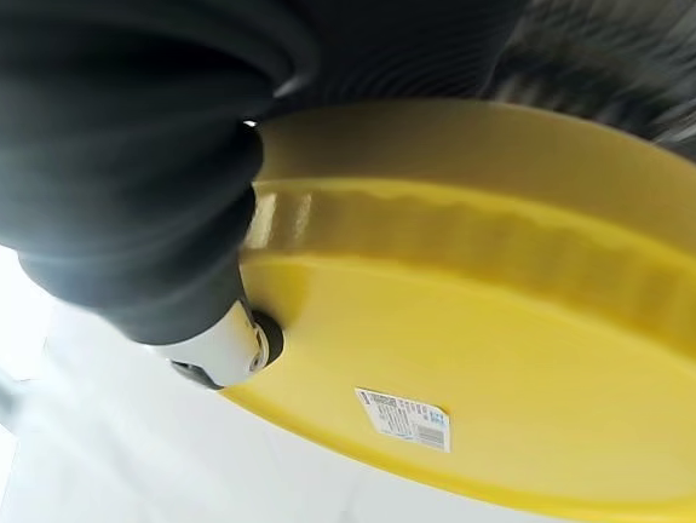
The Euclidean distance from the surface at x=361, y=30 to the surface at x=309, y=194 measures three centimetres.
The actual distance between the surface at x=403, y=392 and the surface at x=594, y=93 is close to forty-seven centimetres.
The surface at x=594, y=93 is farther from the camera than the surface at x=361, y=30 by thirty-seven centimetres.
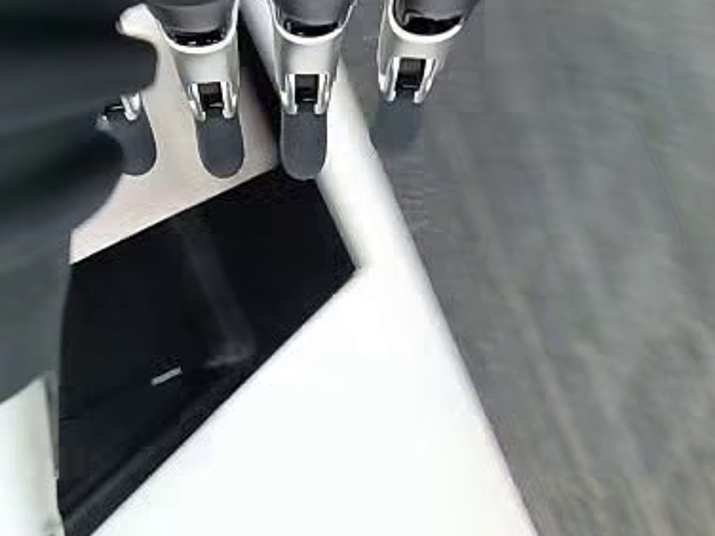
The Euclidean distance from the surface at x=609, y=206 to the surface at x=2, y=341 measures sixty-six centimetres.
The actual distance between the surface at x=491, y=198 and the surface at x=624, y=23 is close to twenty-one centimetres.
The surface at x=624, y=422 is farther from the camera than the surface at x=609, y=206 by thirteen centimetres.
